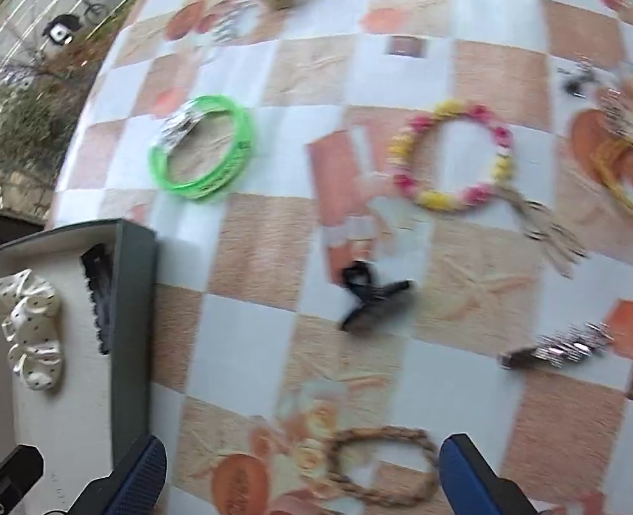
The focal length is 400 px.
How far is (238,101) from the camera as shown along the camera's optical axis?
26.8 cm

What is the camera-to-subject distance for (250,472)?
20.5 cm

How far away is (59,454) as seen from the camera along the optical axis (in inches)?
9.95

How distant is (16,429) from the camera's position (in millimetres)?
284

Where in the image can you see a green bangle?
(202,156)

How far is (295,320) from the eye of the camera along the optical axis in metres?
0.217

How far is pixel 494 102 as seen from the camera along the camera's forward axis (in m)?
0.209

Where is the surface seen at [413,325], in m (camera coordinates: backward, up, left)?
(-0.196, -0.034, -0.050)

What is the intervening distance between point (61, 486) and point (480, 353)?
1.134 feet

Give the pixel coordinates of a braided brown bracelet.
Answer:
(385,465)

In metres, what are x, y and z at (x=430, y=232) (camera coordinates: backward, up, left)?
(-0.204, 0.014, -0.060)

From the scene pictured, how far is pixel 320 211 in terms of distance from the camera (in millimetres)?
227

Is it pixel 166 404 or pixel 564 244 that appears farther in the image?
pixel 166 404

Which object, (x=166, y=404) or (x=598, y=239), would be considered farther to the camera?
(x=166, y=404)

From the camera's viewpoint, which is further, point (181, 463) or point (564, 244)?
point (181, 463)

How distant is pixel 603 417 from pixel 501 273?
0.095 metres

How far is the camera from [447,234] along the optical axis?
201 mm

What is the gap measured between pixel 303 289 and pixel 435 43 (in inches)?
7.30

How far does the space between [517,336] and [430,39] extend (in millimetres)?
196
